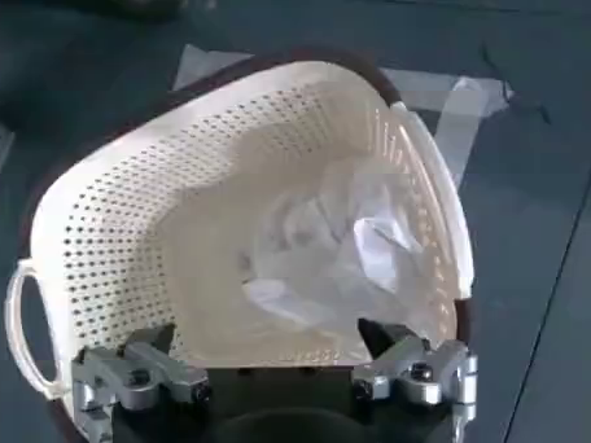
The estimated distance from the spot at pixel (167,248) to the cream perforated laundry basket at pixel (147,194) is 8 cm.
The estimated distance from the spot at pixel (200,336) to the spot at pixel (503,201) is 36 cm.
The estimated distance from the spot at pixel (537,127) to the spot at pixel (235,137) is 29 cm.
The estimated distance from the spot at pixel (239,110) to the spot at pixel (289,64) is 8 cm.
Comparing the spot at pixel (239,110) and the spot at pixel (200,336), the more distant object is the spot at pixel (200,336).
